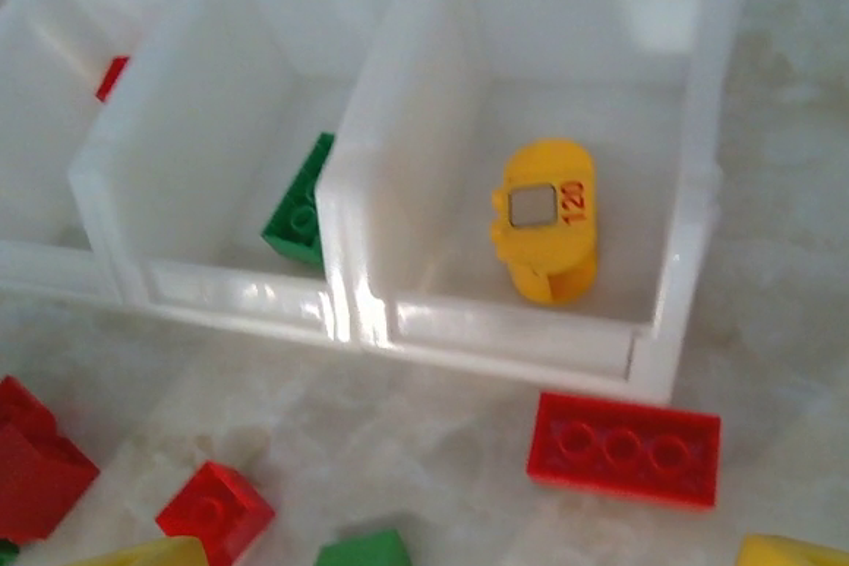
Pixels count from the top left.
Give the true size of the red lego at (596,445) along its longest axis. In millimeters, please. Answer in JSON.
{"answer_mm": 62}

Let's figure out how wide the red lego at (596,445) is. In millimeters, please. Answer in JSON.
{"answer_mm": 33}

The long red block at (47,473) is how far from the camera in millimeters? Answer in JSON.
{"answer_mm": 250}

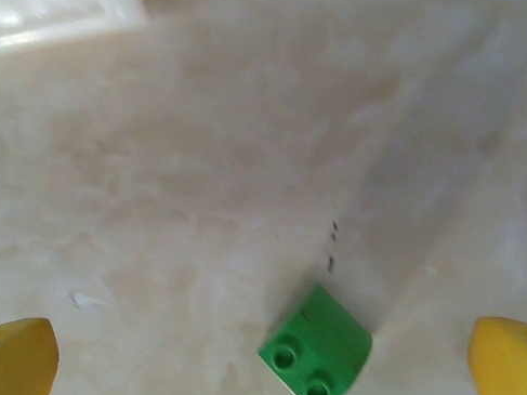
Let's figure out how wide the green lego is. In millimeters, please. Answer in JSON.
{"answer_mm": 31}

The green lego is how far from the camera in millimeters? Answer in JSON.
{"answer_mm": 148}

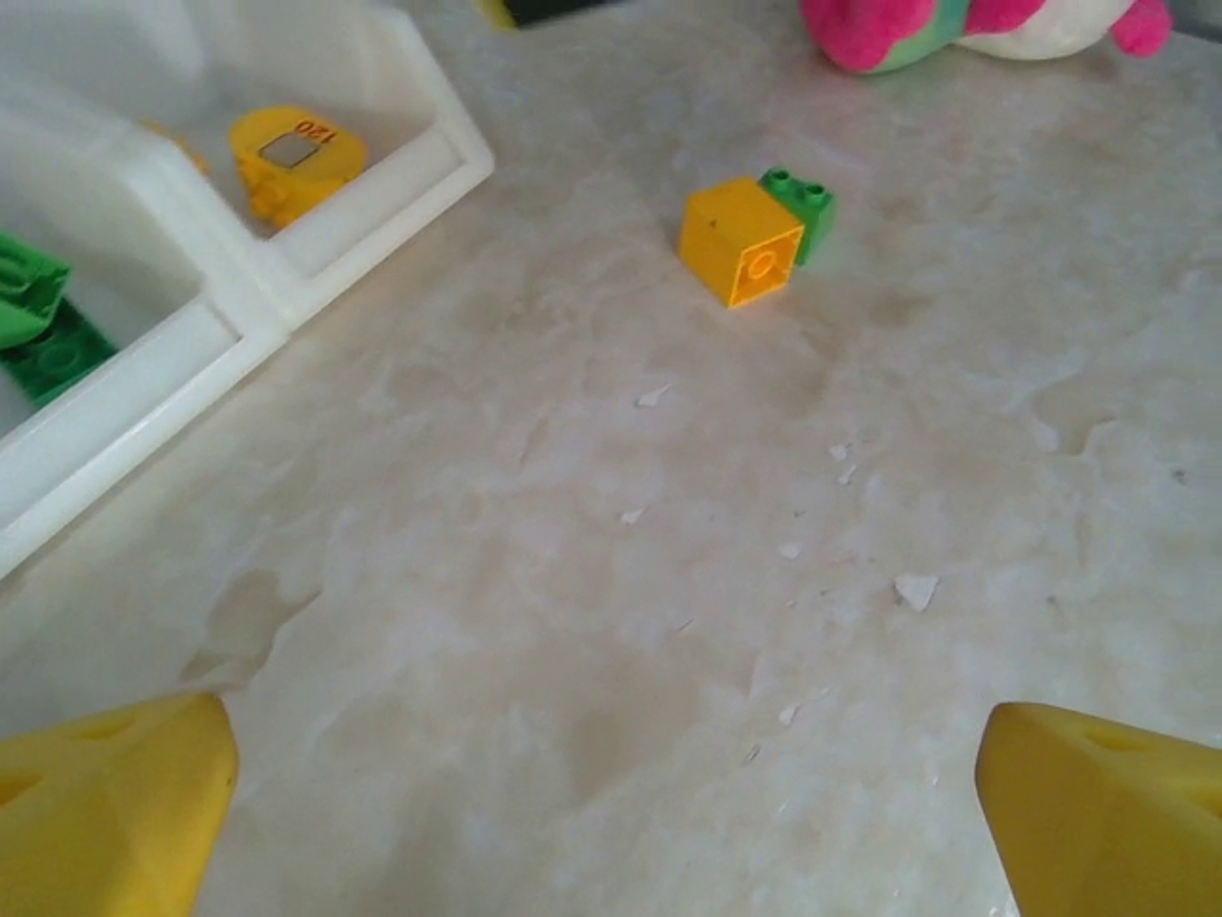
Let's figure out how wide the yellow brick at (739,239) is. In millimeters, please. Answer in JSON.
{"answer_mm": 54}

The yellow brick at (739,239) is how far from the camera in millimeters? Answer in JSON.
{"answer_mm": 294}

